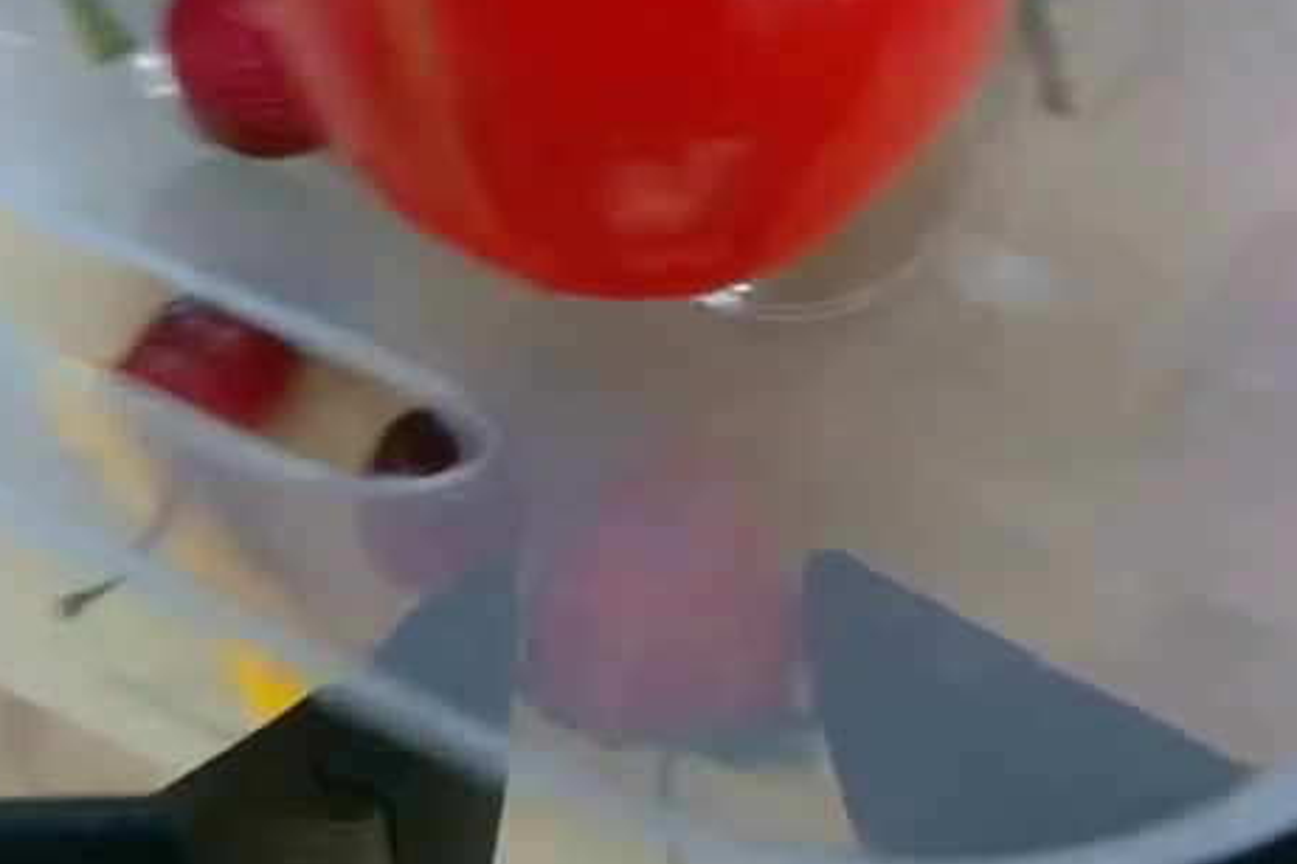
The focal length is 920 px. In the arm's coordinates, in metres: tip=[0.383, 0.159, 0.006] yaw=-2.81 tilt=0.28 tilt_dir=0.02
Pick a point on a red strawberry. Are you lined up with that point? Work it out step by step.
Red strawberry: pixel (654, 603)
Where the gripper would land: (701, 556)
Error right in the picture ≈ -0.006 m
Error up in the picture ≈ -0.008 m
Picture right, in the arm's axes = (cos(yaw), sin(yaw)) = (cos(-2.81), sin(-2.81)) = (-0.946, -0.326)
Picture up, in the arm's axes = (-sin(yaw), cos(yaw)) = (0.326, -0.946)
Move = error right * picture right + error up * picture up = -0.006 * (-0.946, -0.326) + (-0.008) * (0.326, -0.946) = (0.003, 0.010) m
Goal = tip + move = (0.383, 0.159) + (0.003, 0.010) = (0.386, 0.169) m
Length of the move = sqrt(0.003^2 + 0.010^2) = 0.010 m
Lined up (within 0.02 m)? 0.010 < 0.02, so yes
